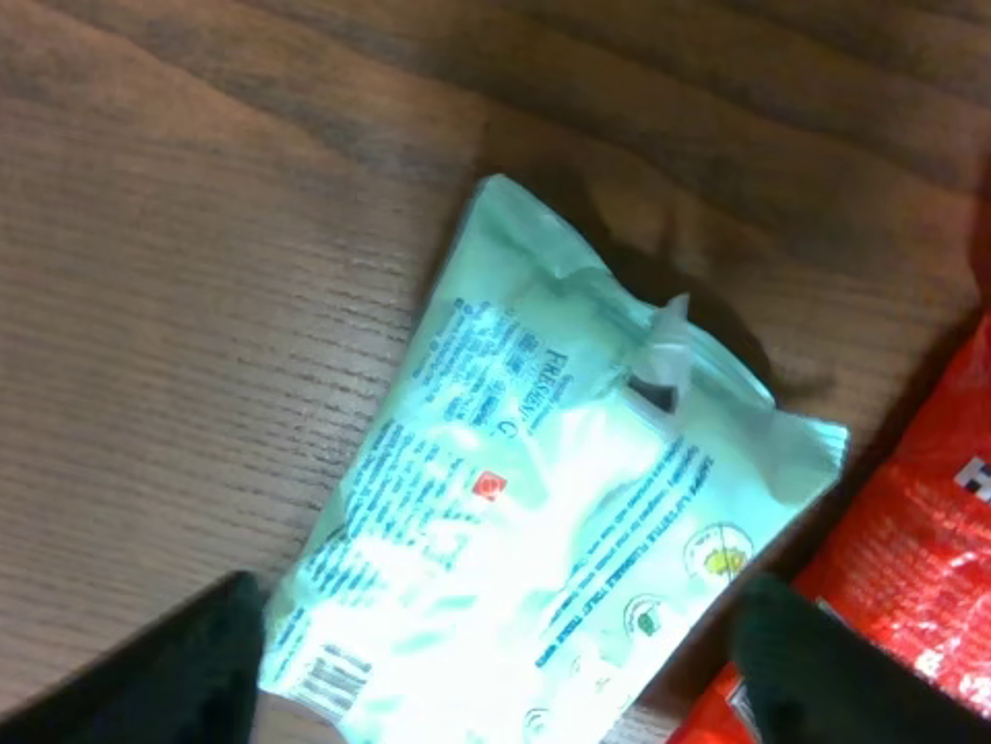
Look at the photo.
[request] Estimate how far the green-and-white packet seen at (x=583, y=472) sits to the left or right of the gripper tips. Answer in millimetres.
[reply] right by 17mm
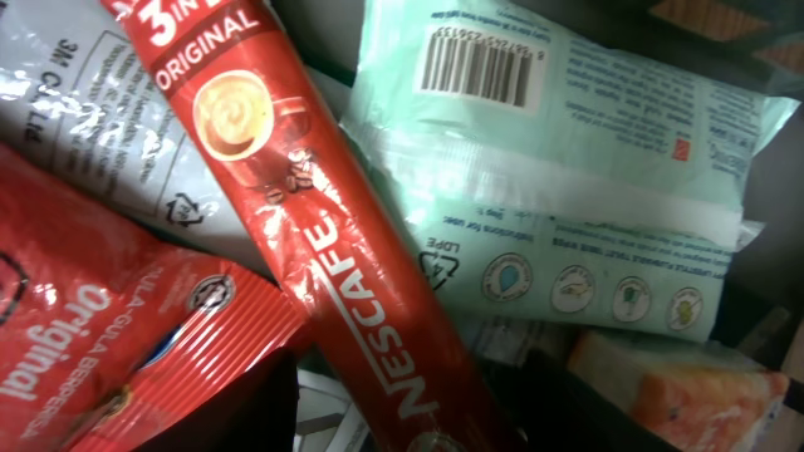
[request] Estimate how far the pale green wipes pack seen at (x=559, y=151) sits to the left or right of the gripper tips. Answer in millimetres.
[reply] right by 37mm
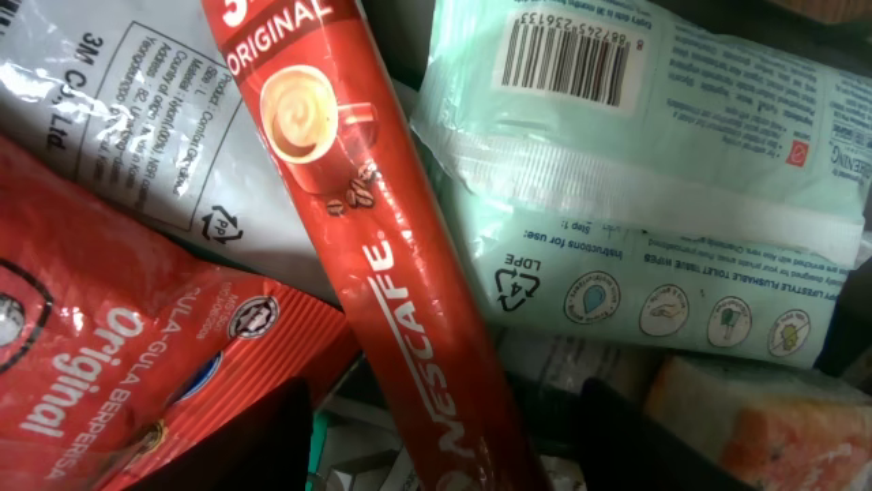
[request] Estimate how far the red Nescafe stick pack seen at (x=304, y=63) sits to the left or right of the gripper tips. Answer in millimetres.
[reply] left by 21mm
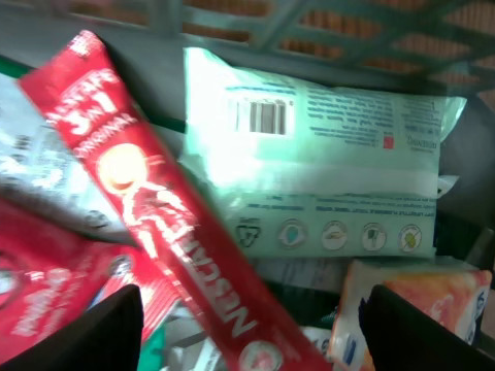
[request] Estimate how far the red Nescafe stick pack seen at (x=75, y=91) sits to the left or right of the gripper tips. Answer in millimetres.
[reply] left by 62mm
